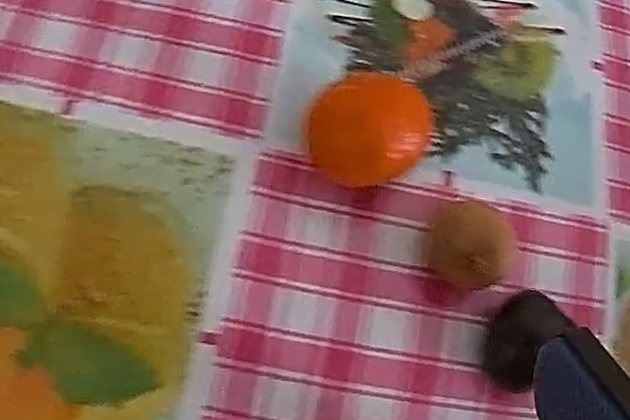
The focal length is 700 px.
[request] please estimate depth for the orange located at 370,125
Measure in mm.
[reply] 190 millimetres
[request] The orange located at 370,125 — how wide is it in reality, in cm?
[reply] 3.7 centimetres
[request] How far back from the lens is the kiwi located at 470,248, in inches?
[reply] 7.3 inches
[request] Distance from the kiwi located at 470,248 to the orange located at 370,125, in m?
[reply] 0.045 metres
